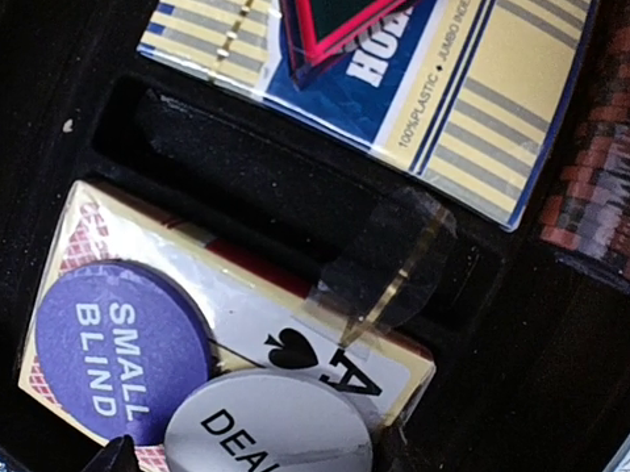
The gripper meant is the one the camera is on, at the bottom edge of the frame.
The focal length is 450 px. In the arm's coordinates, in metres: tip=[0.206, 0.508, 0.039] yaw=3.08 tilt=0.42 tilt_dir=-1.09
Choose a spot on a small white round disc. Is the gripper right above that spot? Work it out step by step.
Small white round disc: at (267, 448)
Going straight down, the gripper lands at: (256, 458)
Offset right in the picture ≈ 0.004 m
Offset up in the picture ≈ 0.005 m
Picture right, in the arm's axes = (cos(yaw), sin(yaw)) = (cos(3.08), sin(3.08)) = (-0.998, 0.062)
Picture up, in the arm's axes = (-sin(yaw), cos(yaw)) = (-0.062, -0.998)
Move = offset right · picture right + offset up · picture up = 0.004 · (-0.998, 0.062) + 0.005 · (-0.062, -0.998) = (-0.004, -0.005) m
Target = tip + move = (0.206, 0.508) + (-0.004, -0.005) = (0.202, 0.503) m
Distance to move = √((-0.004)² + (-0.005)²) = 0.006 m
Lined up (within 0.02 m)? 0.006 < 0.02, so yes
